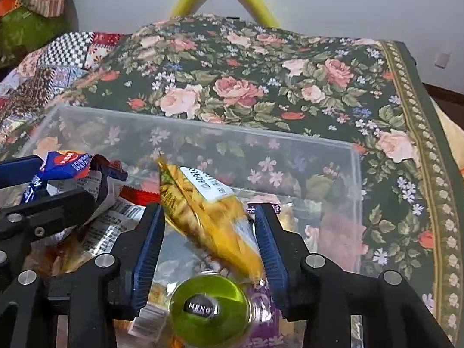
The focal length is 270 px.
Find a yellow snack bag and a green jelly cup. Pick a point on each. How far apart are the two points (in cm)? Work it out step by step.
Yellow snack bag: at (211, 214), depth ≈ 13.1 cm
Green jelly cup: at (211, 306), depth ≈ 11.8 cm
Offset in the image plane ≈ 4.6 cm
Depth offset = 13.1 - 11.8 = 1.3 cm
Straight-line distance = √(offset in the image plane² + depth offset²) = √(4.6² + 1.3²) = 4.8 cm
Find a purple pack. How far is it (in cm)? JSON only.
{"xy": [260, 339], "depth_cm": 13.2}
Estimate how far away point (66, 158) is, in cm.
16.0
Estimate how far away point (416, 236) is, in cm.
17.1
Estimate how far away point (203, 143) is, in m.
0.198
